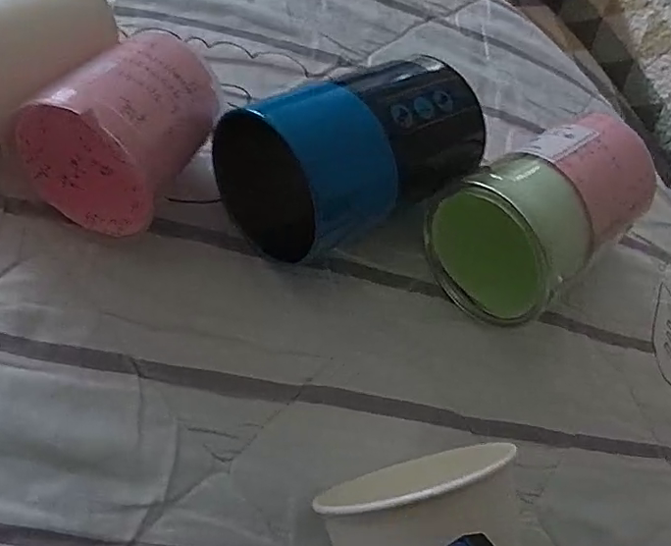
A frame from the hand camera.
Question: Tell me how far into the scene point 124,402 sits, measured from the camera.
Answer: Around 8.1 inches

Question: Looking at this photo, what's the depth of point 185,19?
Answer: Around 11.7 inches

Question: I want to know how far point 185,19 is from point 411,222.
Answer: Around 6.2 inches

Question: Of point 436,499 and point 610,30, which has the smaller depth?
Answer: Point 436,499

Question: Please compute the straight-line distance between point 124,402 and point 439,359.
Answer: Around 5.4 inches

Question: I need to know: is point 411,222 over 30 inches from the camera? True or false?
Answer: False

Question: Distance of point 333,63 from the lens?
Answer: Around 12.6 inches

